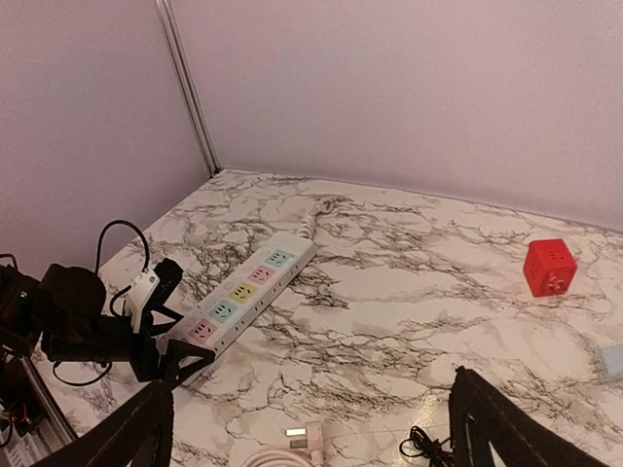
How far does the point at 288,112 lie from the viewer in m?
0.740

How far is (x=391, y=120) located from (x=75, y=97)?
0.697 m

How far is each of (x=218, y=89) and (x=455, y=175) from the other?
0.613 metres

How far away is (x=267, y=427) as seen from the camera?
34.1cm

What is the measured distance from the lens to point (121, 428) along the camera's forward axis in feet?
0.209

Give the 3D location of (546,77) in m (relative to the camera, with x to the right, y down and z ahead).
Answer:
(0.396, -0.251, 0.409)

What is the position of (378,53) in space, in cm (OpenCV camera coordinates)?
(13.7, -32.7, 55.1)

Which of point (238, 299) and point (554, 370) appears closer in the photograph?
point (554, 370)

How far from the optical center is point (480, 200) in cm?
61.1

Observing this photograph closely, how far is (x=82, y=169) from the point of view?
25.86 inches

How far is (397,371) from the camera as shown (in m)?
0.370

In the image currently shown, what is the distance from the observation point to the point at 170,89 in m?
0.821

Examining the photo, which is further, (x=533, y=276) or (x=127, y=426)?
(x=533, y=276)

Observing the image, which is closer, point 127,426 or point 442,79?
point 127,426

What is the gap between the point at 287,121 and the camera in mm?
758

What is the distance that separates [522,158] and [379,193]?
303 mm

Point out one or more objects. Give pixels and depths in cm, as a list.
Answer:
- white plug (310, 437): 29.3 cm

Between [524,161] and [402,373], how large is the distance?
0.438 metres
